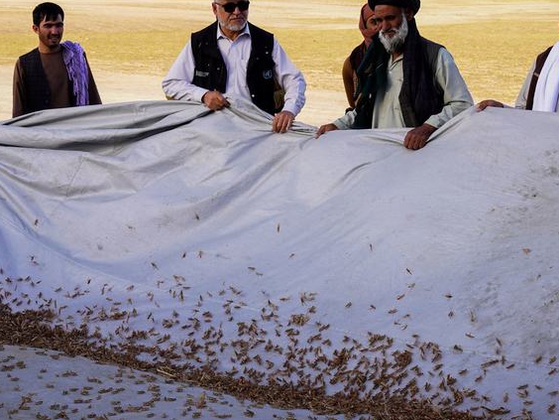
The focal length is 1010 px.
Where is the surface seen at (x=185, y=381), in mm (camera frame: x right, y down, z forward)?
(-396, 725, 4275)

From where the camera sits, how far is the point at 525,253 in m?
4.32

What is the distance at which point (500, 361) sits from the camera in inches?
156

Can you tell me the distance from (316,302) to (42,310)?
1.43 metres

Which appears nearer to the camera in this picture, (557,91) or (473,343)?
(473,343)

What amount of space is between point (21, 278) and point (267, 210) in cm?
135

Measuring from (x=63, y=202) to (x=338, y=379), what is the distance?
2.19 metres

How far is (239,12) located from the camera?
5.73 meters

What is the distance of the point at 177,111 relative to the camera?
5680mm

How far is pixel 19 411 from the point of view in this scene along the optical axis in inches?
146

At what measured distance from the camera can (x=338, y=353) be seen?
14.1ft

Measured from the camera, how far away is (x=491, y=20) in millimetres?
29406

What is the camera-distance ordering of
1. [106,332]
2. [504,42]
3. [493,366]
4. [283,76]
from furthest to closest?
[504,42] → [283,76] → [106,332] → [493,366]

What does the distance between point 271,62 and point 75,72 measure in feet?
4.49

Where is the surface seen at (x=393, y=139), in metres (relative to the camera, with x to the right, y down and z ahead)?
(0.56, -0.35, 5.10)

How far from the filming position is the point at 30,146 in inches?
230

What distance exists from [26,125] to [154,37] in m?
19.3

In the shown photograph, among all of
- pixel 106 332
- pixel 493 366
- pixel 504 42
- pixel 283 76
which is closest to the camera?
pixel 493 366

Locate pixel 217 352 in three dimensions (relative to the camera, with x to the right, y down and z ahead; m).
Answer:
(-0.28, 0.63, 4.50)

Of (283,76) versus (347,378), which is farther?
(283,76)

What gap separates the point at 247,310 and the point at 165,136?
1353 millimetres

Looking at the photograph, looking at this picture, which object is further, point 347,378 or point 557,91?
point 557,91

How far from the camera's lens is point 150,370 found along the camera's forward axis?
4.41 meters
